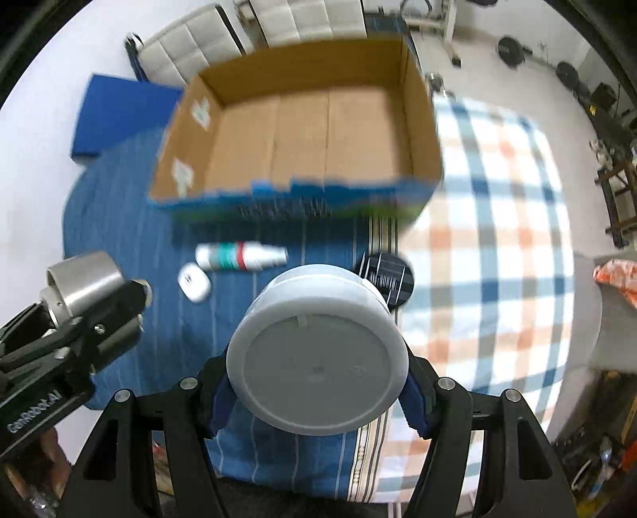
How far does the camera sit from the spot at (358, 123)? (in centimetres) Number only.
31.5
the spot at (216, 235) further than 50 cm from cam
True or false?
false
Which lies at the greater depth: the spot at (204, 91) or the spot at (413, 286)?
spot at (204, 91)
